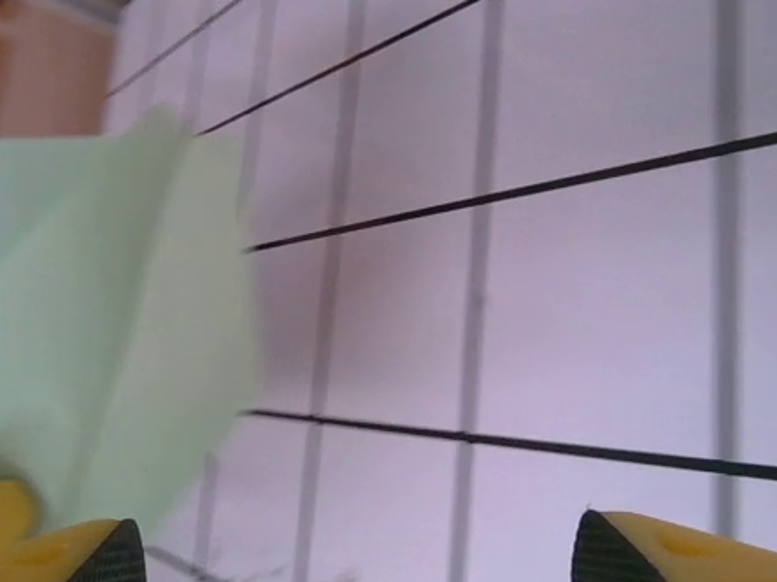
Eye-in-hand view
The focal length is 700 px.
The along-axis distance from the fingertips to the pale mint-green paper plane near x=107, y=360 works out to 4.4 inches.
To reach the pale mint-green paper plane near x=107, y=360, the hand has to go left.
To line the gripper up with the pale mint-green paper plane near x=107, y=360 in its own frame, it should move 2.9 inches to the left and 1.6 inches down.
